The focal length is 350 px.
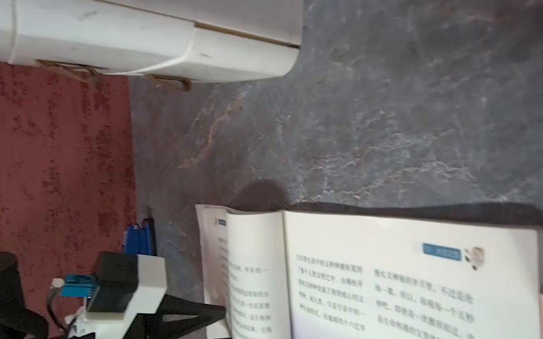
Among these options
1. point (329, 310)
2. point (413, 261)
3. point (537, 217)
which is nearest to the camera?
point (537, 217)

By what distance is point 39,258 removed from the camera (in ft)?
2.048

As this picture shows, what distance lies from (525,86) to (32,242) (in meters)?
0.705

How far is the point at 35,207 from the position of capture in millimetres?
623

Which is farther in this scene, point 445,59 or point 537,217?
point 445,59

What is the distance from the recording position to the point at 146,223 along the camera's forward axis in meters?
0.578

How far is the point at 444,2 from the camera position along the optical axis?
0.522 ft

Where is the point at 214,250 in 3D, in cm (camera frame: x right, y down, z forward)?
(-5.9, 8.4, 39.3)

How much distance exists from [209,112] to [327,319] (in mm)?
240

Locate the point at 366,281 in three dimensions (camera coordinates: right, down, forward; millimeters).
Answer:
(59, 64, 204)

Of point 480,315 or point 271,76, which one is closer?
point 480,315

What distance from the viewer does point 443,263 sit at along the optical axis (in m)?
0.162

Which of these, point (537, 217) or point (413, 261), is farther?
point (413, 261)

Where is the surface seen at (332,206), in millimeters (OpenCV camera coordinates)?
(43, 24, 232)

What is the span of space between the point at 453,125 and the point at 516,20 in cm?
4.8

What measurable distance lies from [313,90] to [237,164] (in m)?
0.123

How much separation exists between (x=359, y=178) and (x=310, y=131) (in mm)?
55

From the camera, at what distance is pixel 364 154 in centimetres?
20.6

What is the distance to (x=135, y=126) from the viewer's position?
2.041ft

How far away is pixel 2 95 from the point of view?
0.603 meters

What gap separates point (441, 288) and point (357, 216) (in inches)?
2.53

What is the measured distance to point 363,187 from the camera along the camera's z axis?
0.208 metres

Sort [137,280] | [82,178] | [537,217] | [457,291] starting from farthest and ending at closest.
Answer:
[82,178], [137,280], [457,291], [537,217]
